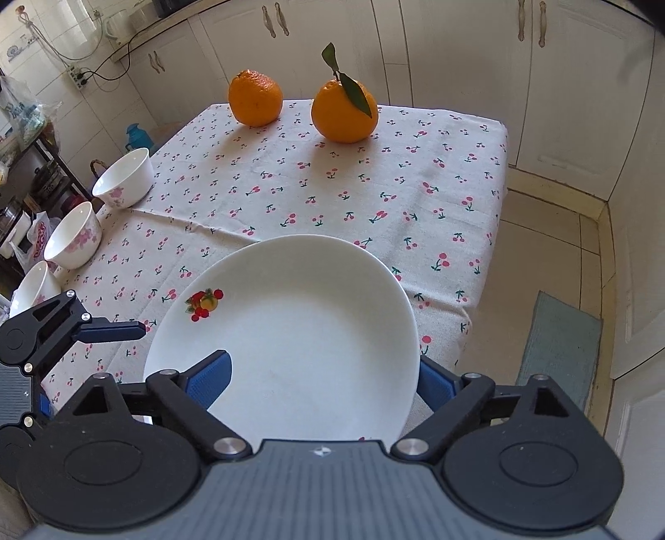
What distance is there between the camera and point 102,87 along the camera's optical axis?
3.920 ft

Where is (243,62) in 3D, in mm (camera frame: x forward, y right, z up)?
(1008, -325, 923)

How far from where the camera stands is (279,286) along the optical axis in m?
0.191

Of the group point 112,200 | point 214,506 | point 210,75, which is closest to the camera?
point 214,506

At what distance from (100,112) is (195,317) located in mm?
1952

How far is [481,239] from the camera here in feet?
0.783

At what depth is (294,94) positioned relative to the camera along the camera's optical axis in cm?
107.3

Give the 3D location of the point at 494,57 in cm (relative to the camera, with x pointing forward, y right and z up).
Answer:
(58.8, 48.2, 63.8)

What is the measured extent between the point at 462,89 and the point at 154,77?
5.164ft

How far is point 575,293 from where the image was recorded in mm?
680

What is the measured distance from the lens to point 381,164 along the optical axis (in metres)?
0.315

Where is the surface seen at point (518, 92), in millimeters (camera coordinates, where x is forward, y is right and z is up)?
(633, 571, 561)

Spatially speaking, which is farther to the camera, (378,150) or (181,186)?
(181,186)

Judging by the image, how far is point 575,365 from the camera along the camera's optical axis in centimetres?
58.3

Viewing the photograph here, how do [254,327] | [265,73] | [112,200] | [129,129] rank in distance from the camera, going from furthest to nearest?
[129,129] → [265,73] → [112,200] → [254,327]

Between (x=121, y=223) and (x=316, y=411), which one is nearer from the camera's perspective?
(x=316, y=411)

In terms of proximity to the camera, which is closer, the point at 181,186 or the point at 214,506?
the point at 214,506

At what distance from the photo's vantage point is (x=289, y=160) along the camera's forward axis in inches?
13.93

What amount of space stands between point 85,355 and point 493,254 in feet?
3.182

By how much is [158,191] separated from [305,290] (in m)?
0.345

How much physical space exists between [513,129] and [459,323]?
2.963 ft

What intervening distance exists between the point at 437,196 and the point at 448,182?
2.6 centimetres

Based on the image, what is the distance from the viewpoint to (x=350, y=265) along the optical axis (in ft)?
0.566
